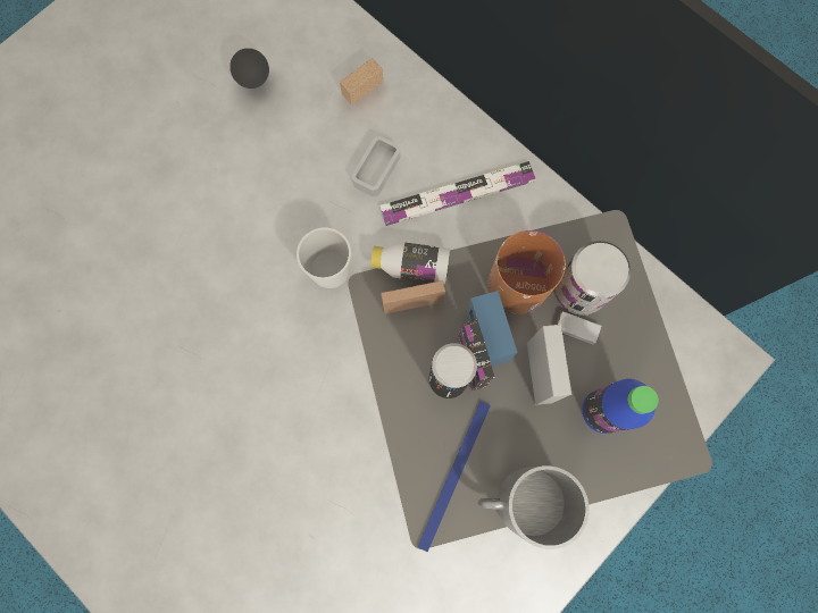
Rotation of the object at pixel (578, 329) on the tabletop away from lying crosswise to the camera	21 deg
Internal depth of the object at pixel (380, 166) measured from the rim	18 mm
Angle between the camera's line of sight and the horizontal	77 deg
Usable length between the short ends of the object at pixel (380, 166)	68 mm
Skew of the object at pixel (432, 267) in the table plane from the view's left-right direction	8 deg
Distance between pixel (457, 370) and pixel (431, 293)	136 mm
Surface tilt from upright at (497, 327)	90 deg
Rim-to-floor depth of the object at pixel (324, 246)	69 mm
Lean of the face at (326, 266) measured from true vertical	90 deg
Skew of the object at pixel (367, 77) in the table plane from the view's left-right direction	39 deg
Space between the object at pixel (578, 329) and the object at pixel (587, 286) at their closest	5 mm
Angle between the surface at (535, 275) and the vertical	89 deg
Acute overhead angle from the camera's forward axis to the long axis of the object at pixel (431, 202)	72 deg
